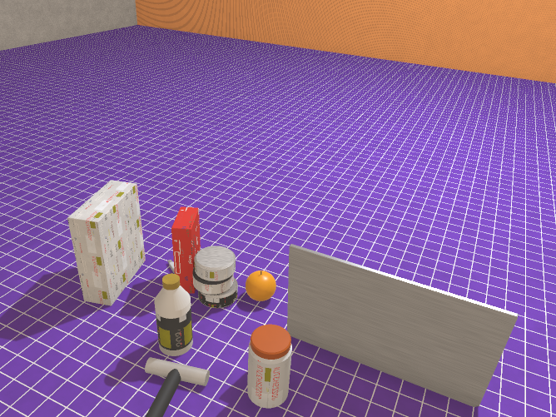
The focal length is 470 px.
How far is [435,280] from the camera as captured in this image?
110.6 cm

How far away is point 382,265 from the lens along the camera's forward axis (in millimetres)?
1146

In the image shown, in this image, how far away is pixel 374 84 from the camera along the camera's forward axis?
261.6cm

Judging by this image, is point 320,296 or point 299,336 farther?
point 299,336

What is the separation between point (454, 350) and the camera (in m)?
0.757

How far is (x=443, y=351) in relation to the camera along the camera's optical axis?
769 mm

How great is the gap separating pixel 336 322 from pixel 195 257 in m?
0.318

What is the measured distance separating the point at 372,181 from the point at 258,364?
3.113 ft

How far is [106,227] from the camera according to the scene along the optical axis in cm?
91.0

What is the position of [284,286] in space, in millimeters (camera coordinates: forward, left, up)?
(1059, -14, -177)

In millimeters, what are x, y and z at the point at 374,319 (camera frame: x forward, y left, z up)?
(799, -165, -188)

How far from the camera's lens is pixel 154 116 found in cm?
198.5

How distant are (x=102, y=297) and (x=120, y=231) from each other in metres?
0.141

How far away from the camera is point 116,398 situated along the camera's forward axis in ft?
2.576

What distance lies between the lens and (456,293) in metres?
1.070

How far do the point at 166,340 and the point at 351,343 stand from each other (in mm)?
336

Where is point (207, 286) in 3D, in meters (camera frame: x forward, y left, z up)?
(0.954, 0.143, -0.159)

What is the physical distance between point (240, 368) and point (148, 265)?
0.377 m

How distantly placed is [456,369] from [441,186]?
868 mm
